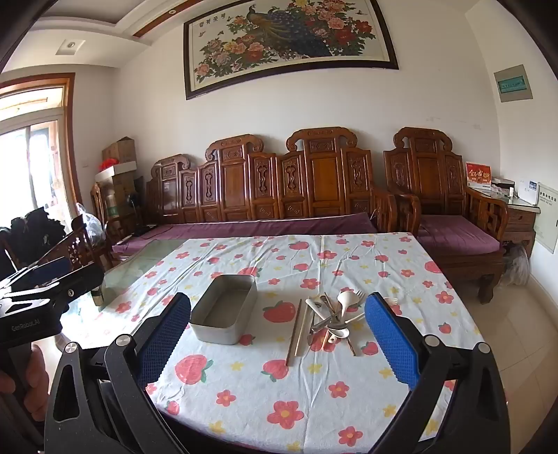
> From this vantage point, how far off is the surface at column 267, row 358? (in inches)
14.6in
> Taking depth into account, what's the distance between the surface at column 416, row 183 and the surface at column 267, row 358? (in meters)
1.474m
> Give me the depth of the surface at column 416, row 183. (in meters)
1.263m
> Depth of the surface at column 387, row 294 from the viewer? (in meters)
0.490m
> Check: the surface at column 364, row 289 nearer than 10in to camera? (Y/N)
N
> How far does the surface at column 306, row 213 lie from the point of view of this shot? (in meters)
1.518m
